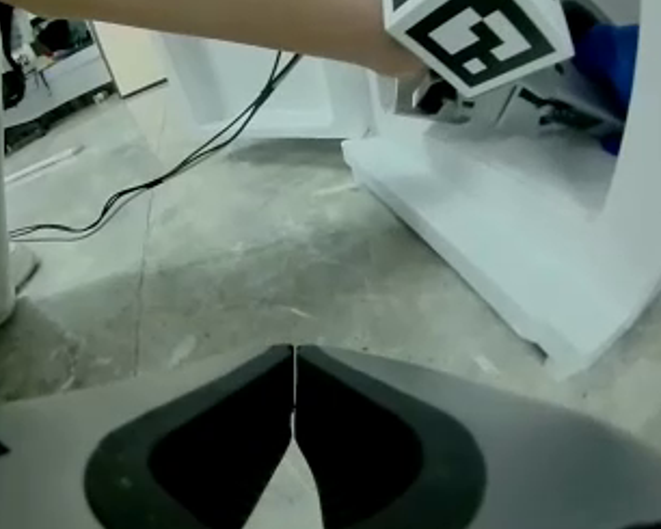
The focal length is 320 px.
Operator: Distance of the cabinet seen at 543,240 from camera < 100 mm? (yes/no)
Robot: No.
Operator: Distance from camera to the spot at 262,57: does it exceed 500 mm? (yes/no)
Robot: No.
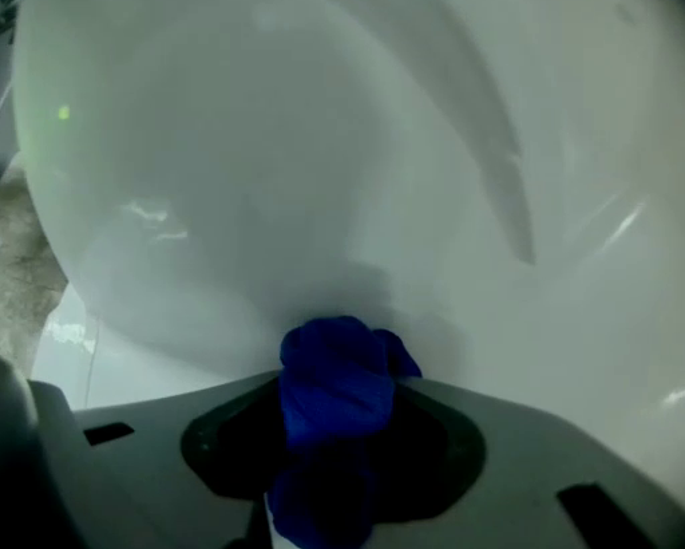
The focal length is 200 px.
Operator: Distance of the spot at 260,362 from camera < 200 mm? (yes/no)
Robot: Yes.
Operator: Distance from camera to the spot at 242,161: does it exceed 53 mm? (yes/no)
Robot: Yes.
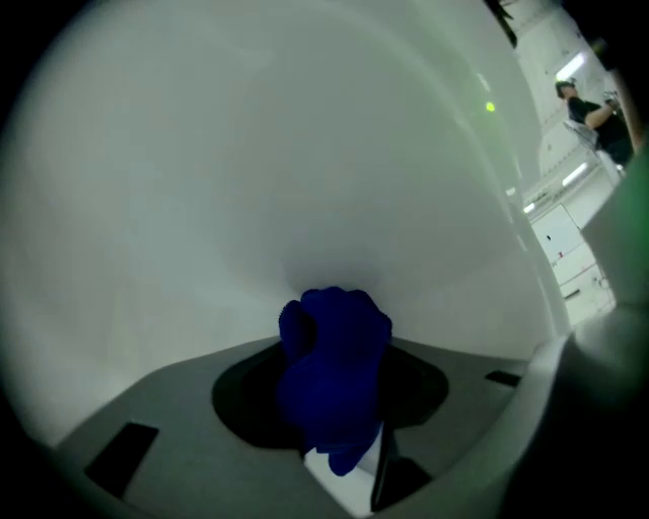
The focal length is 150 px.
Operator: Distance of the spot at 227,342 from camera < 41 mm? (yes/no)
Robot: No.
Operator: Distance from camera to the spot at 349,271: does it exceed 200 mm? (yes/no)
Robot: No.
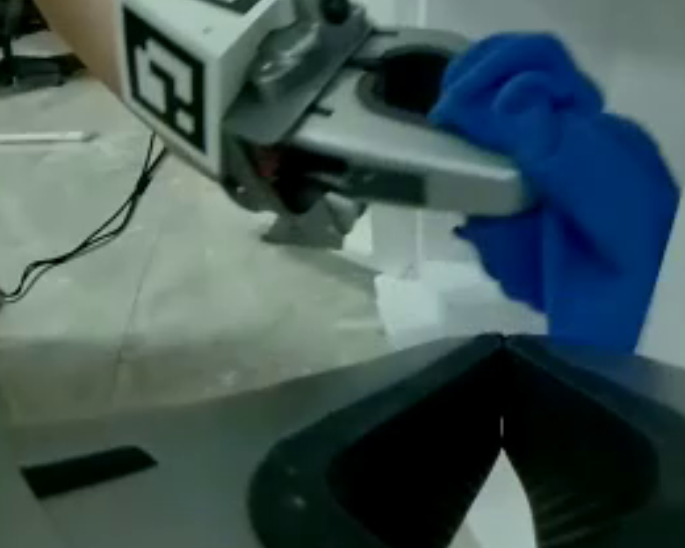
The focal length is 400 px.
Operator: Distance of the spot at 217,330 from camera < 740 mm? (yes/no)
Robot: Yes.
Operator: Distance from camera to the spot at 177,96: does it exceed 70 mm? (yes/no)
Robot: Yes.
